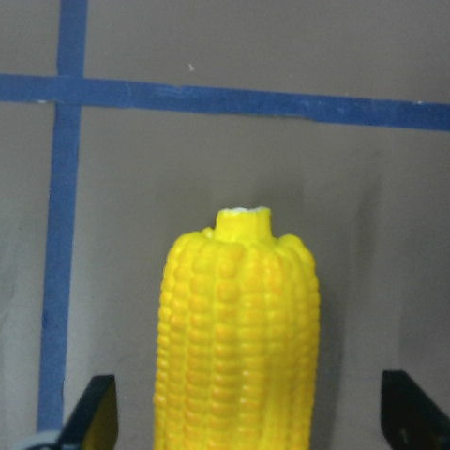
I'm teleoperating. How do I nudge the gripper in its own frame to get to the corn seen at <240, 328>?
That's 0.004 m to the left, 0.033 m up and 0.035 m back.
